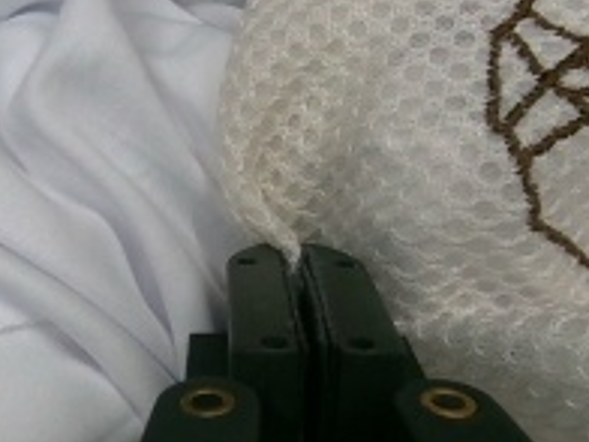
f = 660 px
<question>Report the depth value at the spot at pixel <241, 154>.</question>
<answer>0.114 m</answer>
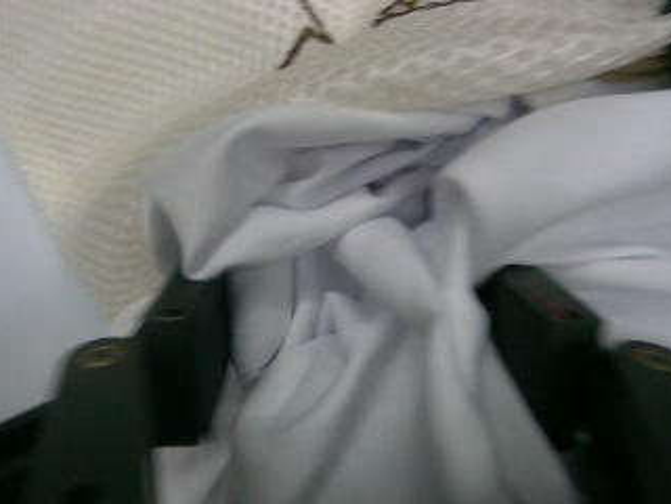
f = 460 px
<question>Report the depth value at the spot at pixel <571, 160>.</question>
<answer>0.073 m</answer>
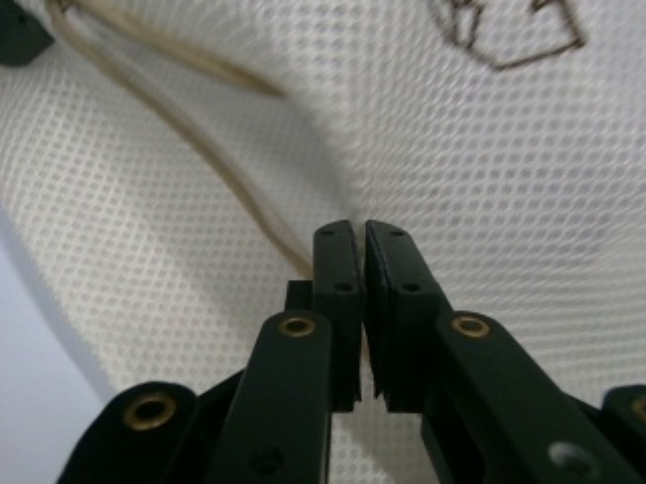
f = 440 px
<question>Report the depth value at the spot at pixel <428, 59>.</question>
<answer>0.128 m</answer>
